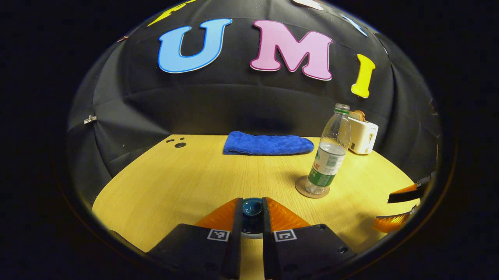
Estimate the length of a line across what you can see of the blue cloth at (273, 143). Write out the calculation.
Physical size ≈ 34.6 cm
Edge pixels: (225, 142), (313, 144)
Apparent size = √((313 - 225)² + (144 - 142)²) = 88 px
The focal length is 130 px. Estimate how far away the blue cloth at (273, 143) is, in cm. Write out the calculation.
Depth = focal length · physical size / apparent size = 130 · 34.6 / 88 = 51.1 cm
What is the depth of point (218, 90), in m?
0.445
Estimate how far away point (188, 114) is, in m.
0.509
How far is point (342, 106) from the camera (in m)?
0.176
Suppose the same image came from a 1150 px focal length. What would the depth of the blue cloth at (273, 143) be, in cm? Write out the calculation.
Depth = focal length · physical size / apparent size = 1150 · 34.6 / 88 = 452.2 cm
